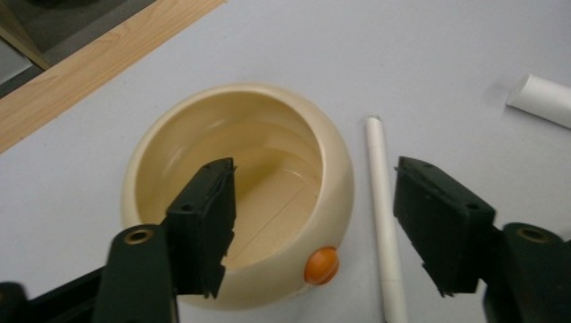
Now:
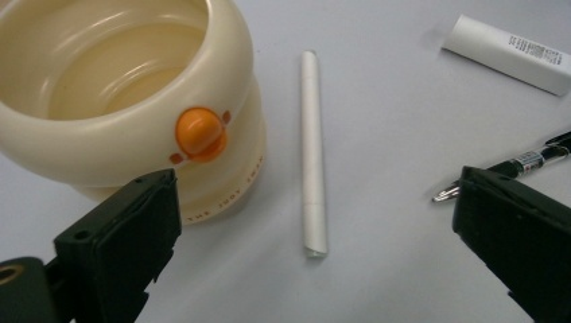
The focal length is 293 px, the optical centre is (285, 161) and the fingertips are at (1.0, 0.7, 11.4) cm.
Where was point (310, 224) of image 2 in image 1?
[390, 300]
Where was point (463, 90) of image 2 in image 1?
[533, 151]
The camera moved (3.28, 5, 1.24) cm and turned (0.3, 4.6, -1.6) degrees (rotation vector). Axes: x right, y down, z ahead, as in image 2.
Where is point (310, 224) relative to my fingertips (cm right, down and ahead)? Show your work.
Same point in image 1: (390, 300)
Lens distortion: small
With the camera's turn undone = (390, 300) rotated by (-0.3, -4.6, 1.6) degrees = (361, 301)
Shift in y = 301 - 224 = 77 px
Pixels from centre = 301 - 161 = 140 px
Depth = (focal length · move down - pixels from centre · move ahead) / shift = (293 · 5 - 140 · 1.24) / 77 = (1465 - 173.6) / 77 = 1291.4 / 77 = 16.8 cm
Right of the camera = (x - centre x) · depth / focal length = (310 - 285) · 16.8 / 293 = 1.4 cm
Down from the camera = (y - centre y) · depth / focal length = (224 - 161) · 16.8 / 293 = 3.6 cm
Offset = (right, down, depth) - fingertips = (1.4, 3.6, 16.8) - (1.0, 0.7, 11.4) = (0.4, 2.9, 5.4) cm
If I closed now, would that point be between the fingertips? no
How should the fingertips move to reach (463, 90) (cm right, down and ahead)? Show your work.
Same point in image 1: (533, 151)
Lens distortion: small
With the camera's turn undone = (533, 151) rotated by (-0.3, -4.6, 1.6) degrees = (495, 159)
Shift in y = 159 - 90 = 69 px
Pixels from centre = 159 - 161 = -2 px
Depth = (focal length · move down - pixels from centre · move ahead) / shift = (293 · 5 - (-2) · 1.24) / 69 = (1465 - (-2.48)) / 69 = 1467.48 / 69 = 21.3 cm
Right of the camera = (x - centre x) · depth / focal length = (463 - 285) · 21.3 / 293 = 12.9 cm
Down from the camera = (y - centre y) · depth / focal length = (90 - 161) · 21.3 / 293 = -5.2 cm
Offset = (right, down, depth) - fingertips = (12.9, -5.2, 21.3) - (1.0, 0.7, 11.4) = (11.9, -5.9, 9.9) cm
If I closed now, would that point be between the fingertips? no
